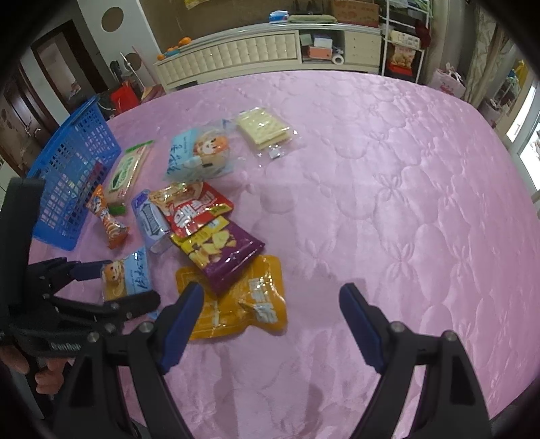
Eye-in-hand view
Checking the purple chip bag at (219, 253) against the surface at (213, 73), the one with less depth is the purple chip bag at (219, 253).
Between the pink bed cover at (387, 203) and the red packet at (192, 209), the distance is seven inches.
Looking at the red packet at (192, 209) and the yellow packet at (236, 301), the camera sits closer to the yellow packet.
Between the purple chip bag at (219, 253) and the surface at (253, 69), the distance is sixty-one inches.
